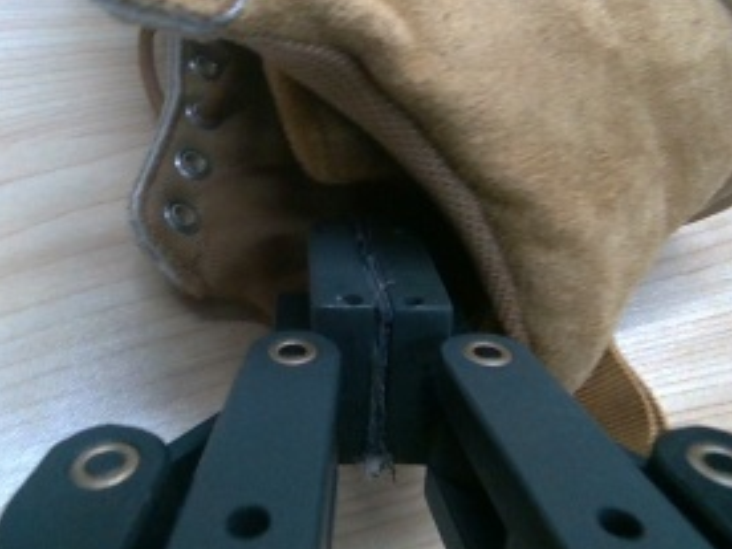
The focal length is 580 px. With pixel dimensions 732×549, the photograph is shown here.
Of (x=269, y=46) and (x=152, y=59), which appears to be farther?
(x=152, y=59)

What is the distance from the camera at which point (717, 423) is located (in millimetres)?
165

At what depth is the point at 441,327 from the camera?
0.274ft

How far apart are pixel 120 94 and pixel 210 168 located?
0.09 m

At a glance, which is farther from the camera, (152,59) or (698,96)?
(152,59)

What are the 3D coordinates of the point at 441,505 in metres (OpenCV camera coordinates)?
(0.010, 0.032, 0.081)

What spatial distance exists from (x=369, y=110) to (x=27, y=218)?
107 mm

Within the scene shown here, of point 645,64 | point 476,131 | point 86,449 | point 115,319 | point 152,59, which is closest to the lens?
point 86,449

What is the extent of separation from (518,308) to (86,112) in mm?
139

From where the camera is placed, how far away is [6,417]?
11.6 centimetres

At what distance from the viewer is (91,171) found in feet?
0.51

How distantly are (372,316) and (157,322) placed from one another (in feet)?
0.25

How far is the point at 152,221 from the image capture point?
106mm

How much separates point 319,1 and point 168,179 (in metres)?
0.04

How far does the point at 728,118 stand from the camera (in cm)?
12.1

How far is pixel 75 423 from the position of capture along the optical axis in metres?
0.12

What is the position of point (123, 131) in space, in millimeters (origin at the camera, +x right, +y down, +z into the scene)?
(-72, -42, 164)

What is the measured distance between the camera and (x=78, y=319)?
13.1cm

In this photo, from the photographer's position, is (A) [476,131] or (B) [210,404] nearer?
(A) [476,131]

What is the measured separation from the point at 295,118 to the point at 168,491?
0.186 ft

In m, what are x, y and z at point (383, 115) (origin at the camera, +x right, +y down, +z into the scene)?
(0.002, -0.022, 0.081)

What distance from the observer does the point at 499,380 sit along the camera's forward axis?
73 millimetres

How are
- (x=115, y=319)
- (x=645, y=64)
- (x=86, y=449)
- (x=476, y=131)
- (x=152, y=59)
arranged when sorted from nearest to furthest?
(x=86, y=449), (x=476, y=131), (x=645, y=64), (x=115, y=319), (x=152, y=59)
